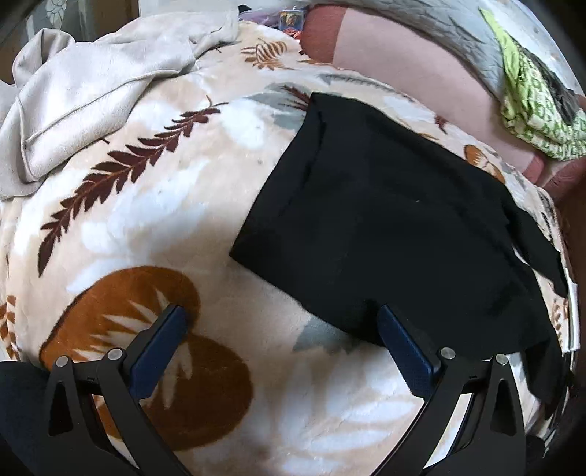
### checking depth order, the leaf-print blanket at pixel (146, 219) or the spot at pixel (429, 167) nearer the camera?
leaf-print blanket at pixel (146, 219)

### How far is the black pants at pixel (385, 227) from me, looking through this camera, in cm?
14.1

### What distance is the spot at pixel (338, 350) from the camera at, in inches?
4.4

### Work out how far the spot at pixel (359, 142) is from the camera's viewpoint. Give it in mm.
186

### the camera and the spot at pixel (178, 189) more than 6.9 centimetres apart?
yep

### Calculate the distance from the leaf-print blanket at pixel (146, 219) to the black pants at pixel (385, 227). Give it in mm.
158

